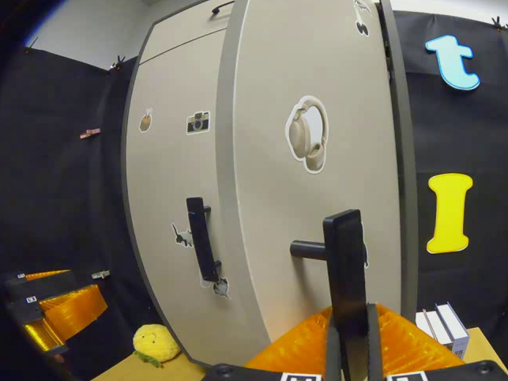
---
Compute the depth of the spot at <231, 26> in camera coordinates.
12.2 cm.
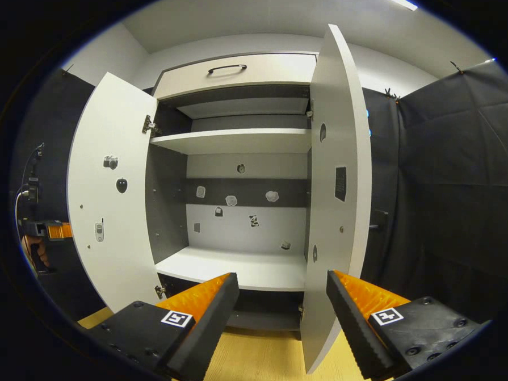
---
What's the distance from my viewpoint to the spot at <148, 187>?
48.9 cm.
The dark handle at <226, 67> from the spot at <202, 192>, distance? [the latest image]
54.0 cm.
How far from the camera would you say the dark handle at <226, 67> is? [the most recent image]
40.3 cm.
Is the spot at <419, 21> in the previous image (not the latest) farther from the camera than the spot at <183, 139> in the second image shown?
Yes.
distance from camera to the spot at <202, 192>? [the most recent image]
74.2 cm.
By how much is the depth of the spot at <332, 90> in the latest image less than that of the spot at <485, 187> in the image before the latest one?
38.9 cm.
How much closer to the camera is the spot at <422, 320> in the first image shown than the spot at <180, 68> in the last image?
6.5 cm.
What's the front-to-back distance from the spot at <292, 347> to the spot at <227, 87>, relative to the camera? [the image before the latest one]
2.7 cm.
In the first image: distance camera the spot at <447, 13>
60.4 cm.
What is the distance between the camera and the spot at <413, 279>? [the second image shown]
56.7 cm.
